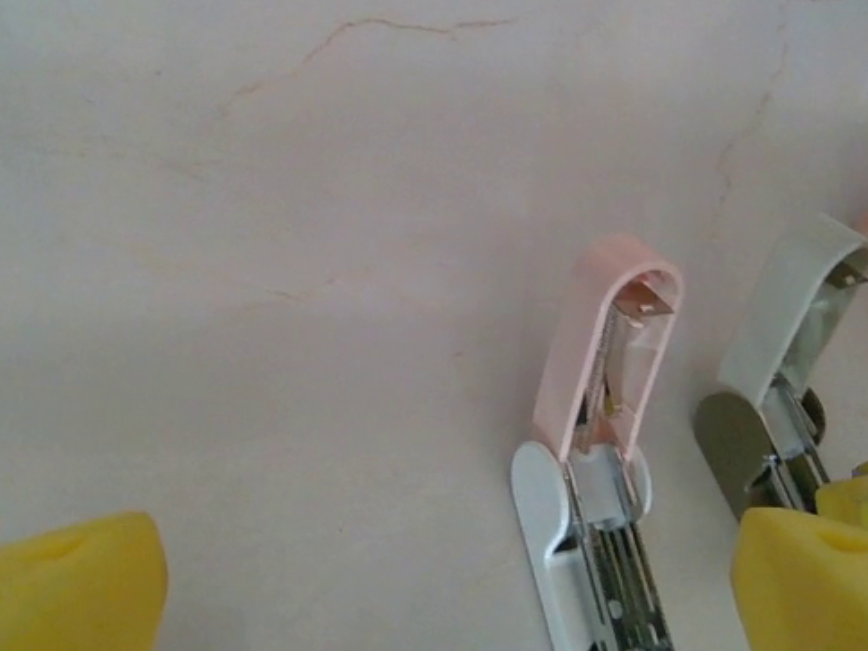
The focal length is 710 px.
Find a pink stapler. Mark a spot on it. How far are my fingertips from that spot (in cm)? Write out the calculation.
Where the fingertips would meet: at (448, 546), depth: about 9.4 cm
Pink stapler: at (581, 477), depth: about 17.6 cm
Ahead = object depth - fingertip depth = 17.6 - 9.4 = 8.2 cm
Right of the fingertips: about 3.5 cm
Down from the fingertips: about 1.4 cm
Total distance = sqrt(ahead^2 + right^2 + down^2) = sqrt(8.2^2 + 3.5^2 + 1.4^2) = 9.0 cm
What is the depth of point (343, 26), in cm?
25.2
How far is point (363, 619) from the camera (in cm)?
16.5
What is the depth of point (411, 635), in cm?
16.7
